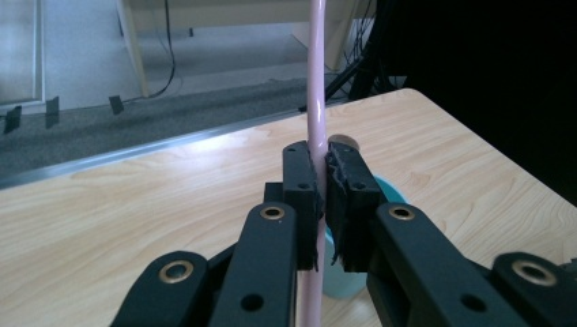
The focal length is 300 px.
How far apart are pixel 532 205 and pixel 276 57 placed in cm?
178.3

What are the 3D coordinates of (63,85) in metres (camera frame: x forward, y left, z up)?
(1.412, 1.087, 0.379)

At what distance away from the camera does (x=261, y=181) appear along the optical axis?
376 mm

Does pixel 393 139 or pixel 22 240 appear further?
pixel 393 139

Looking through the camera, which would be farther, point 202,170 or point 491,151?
point 491,151

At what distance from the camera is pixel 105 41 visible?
5.724ft

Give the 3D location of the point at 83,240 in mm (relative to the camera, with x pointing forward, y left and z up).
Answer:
(286, 200, -75)

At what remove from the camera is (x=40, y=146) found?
1146 millimetres

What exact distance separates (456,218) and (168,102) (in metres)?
1.40

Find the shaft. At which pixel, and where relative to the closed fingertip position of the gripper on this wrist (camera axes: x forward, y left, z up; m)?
[316, 82], offset (-0.005, 0.000, 0.031)

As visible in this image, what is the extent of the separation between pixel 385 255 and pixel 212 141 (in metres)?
0.37

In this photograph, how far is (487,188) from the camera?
441 mm

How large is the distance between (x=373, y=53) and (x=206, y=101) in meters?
0.85

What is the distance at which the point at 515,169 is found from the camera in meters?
0.49

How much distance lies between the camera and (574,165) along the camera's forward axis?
75.0cm

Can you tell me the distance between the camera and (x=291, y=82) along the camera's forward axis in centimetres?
180.6

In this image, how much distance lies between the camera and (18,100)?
4.237 ft

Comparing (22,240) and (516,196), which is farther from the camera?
(516,196)
